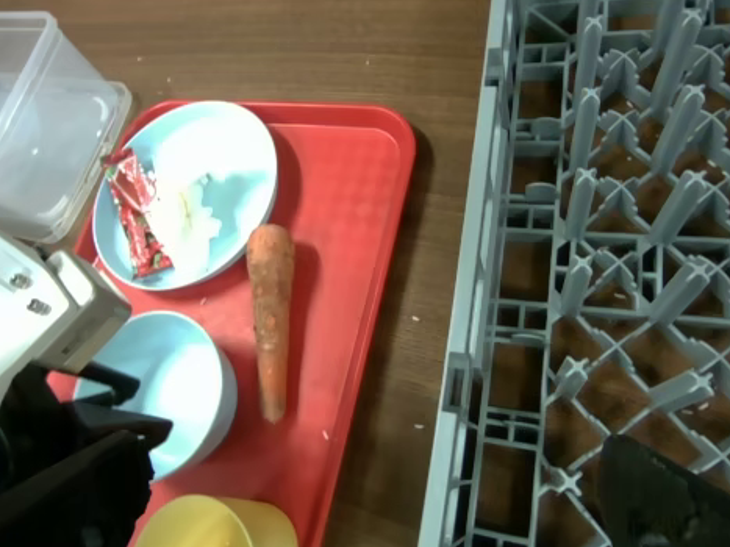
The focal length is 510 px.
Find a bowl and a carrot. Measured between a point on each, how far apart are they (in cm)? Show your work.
Bowl: at (161, 350), depth ≈ 39.7 cm
Carrot: at (269, 244), depth ≈ 37.7 cm
Gap across the image ≈ 12.1 cm
Depth gap = 39.7 - 37.7 = 2.0 cm
Distance = √(gap across the image² + depth gap²) = √(12.1² + 2.0²) = 12.3 cm
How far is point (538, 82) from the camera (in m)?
0.399
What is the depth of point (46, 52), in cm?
43.9
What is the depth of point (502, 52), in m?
0.313
